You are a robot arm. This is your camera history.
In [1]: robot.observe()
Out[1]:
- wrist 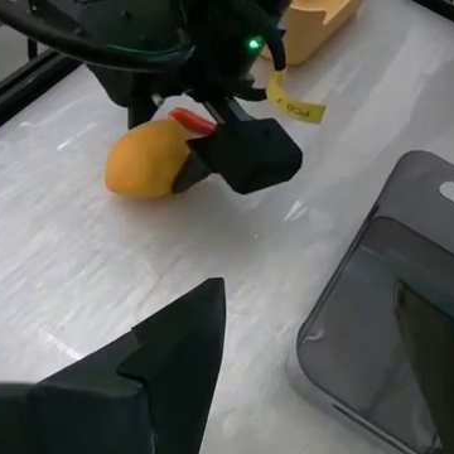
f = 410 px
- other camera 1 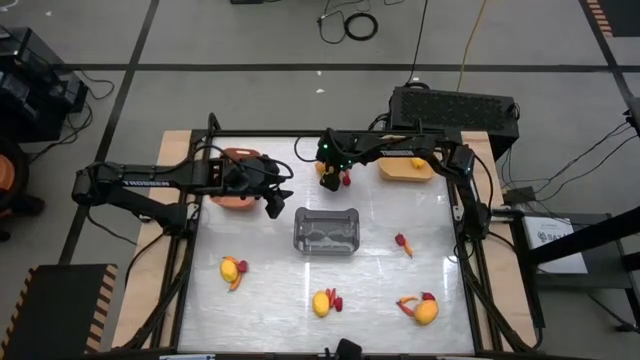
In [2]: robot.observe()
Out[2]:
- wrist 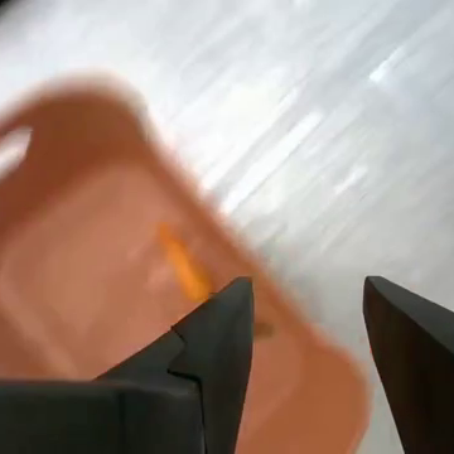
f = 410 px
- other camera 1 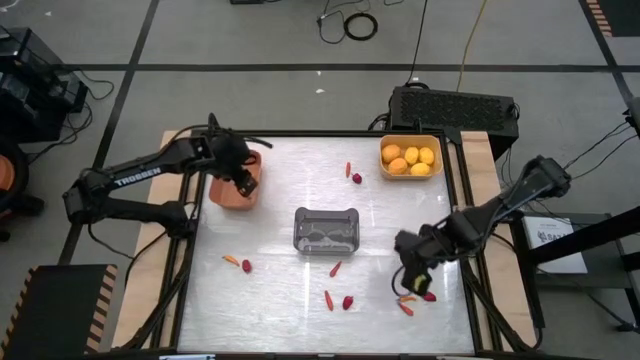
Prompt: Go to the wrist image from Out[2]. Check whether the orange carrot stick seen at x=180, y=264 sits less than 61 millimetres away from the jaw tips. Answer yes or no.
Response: no

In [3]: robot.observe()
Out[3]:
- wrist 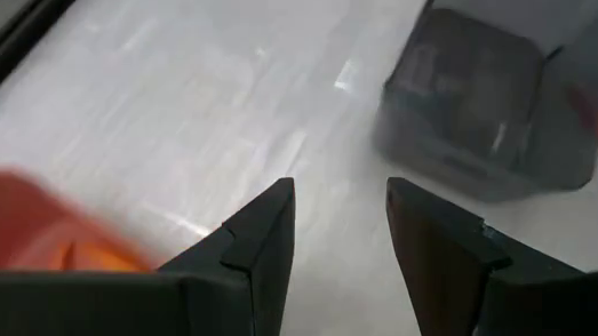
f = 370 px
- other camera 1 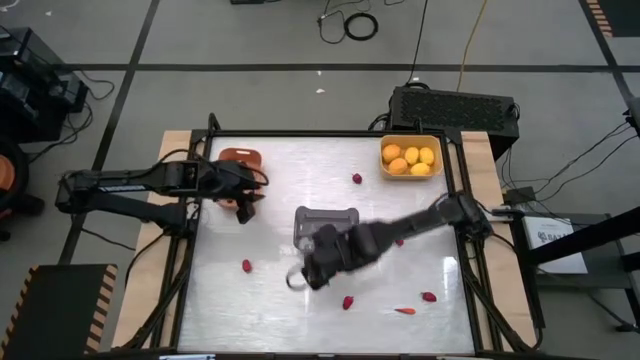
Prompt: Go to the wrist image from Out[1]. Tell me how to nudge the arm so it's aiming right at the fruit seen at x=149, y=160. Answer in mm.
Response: left 102 millimetres, then up 1 millimetre

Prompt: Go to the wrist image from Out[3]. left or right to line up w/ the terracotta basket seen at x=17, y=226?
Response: left

